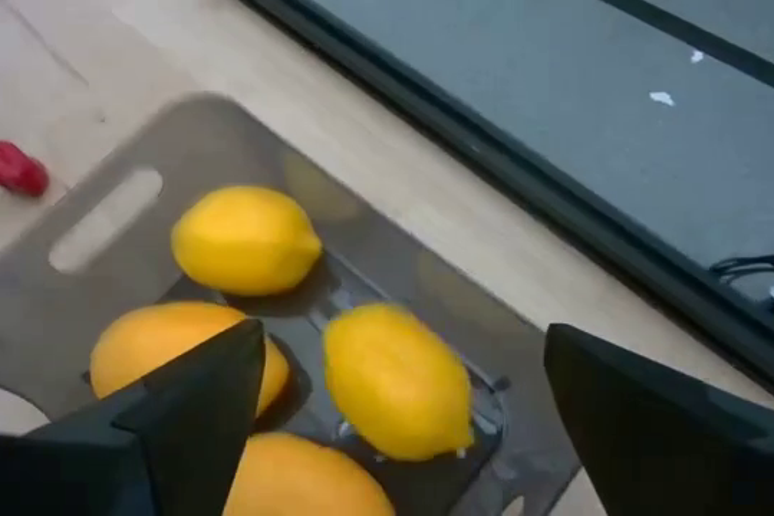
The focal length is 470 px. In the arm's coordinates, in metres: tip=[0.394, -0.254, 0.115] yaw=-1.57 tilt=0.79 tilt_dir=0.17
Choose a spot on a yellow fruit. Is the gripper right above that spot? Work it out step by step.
Yellow fruit: pixel (398, 380)
Spot straight below the gripper: (425, 384)
Error right in the image ≈ -0.010 m
Error up in the image ≈ 0.002 m
Image right, in the arm's axes = (cos(yaw), sin(yaw)) = (cos(-1.57), sin(-1.57)) = (0.001, -1.000)
Image up, in the arm's axes = (-sin(yaw), cos(yaw)) = (1.000, 0.001)
Move = error right · image right + error up · image up = -0.010 · (0.001, -1.000) + 0.002 · (1.000, 0.001) = (0.002, 0.010) m
New position = tip + move = (0.394, -0.254) + (0.002, 0.010) = (0.396, -0.244) m
Distance to move = √(0.002² + 0.010²) = 0.010 m
Lined up (within 0.02 m)? 0.010 < 0.02, so yes
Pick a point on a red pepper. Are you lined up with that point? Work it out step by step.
Red pepper: pixel (6, 164)
Spot straight below the gripper: (425, 384)
Error right in the image ≈ -0.237 m
Error up in the image ≈ 0.130 m
Image right, in the arm's axes = (cos(yaw), sin(yaw)) = (cos(-1.57), sin(-1.57)) = (0.001, -1.000)
Image up, in the arm's axes = (-sin(yaw), cos(yaw)) = (1.000, 0.001)
Move = error right · image right + error up · image up = -0.237 · (0.001, -1.000) + 0.130 · (1.000, 0.001) = (0.130, 0.237) m
New position = tip + move = (0.394, -0.254) + (0.130, 0.237) = (0.524, -0.017) m
Distance to move = √(0.130² + 0.237²) = 0.270 m
Lined up (within 0.02 m)? 0.270 ≥ 0.02, so no
